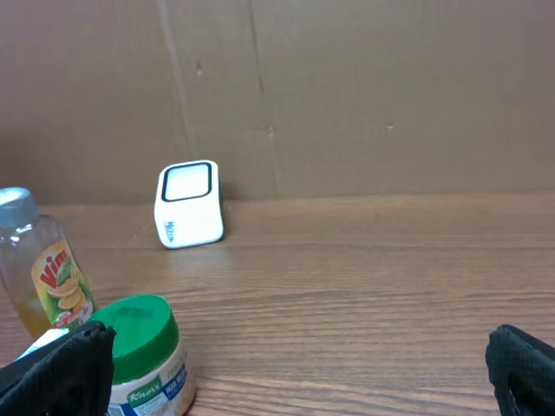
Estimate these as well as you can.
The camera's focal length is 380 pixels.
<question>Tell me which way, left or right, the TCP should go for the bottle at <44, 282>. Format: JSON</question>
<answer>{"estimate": "left"}</answer>
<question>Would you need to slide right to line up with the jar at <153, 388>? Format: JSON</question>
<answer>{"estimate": false}</answer>
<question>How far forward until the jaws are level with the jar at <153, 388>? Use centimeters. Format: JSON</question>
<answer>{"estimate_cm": 11.0}</answer>
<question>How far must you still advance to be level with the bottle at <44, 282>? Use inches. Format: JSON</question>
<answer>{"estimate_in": 7.6}</answer>
